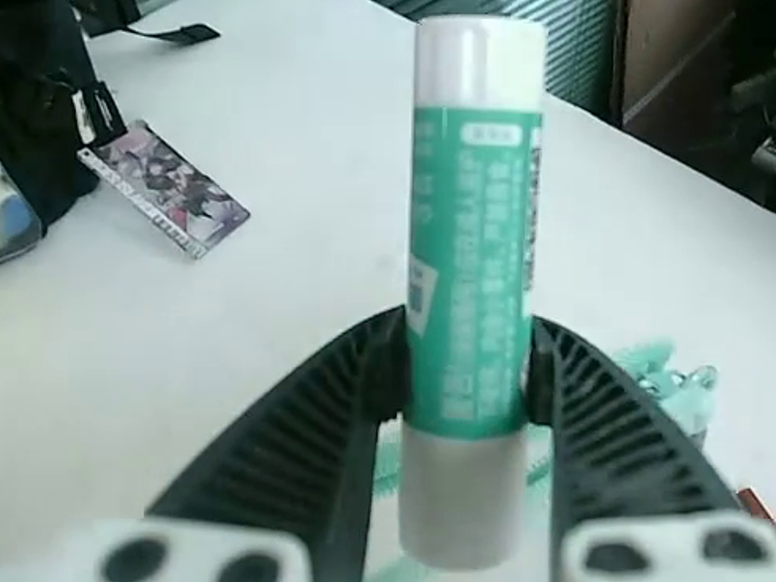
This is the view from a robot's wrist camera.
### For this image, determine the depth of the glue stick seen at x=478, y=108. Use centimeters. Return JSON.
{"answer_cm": 11.9}

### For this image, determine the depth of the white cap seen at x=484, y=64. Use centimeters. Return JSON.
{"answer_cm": 11.8}

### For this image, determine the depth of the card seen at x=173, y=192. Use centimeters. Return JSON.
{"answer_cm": 46.0}

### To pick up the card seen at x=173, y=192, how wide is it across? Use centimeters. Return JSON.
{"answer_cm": 4.6}

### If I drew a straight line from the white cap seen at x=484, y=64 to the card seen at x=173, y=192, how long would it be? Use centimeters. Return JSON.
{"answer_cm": 39.7}

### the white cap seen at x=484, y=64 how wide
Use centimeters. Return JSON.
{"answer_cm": 1.5}

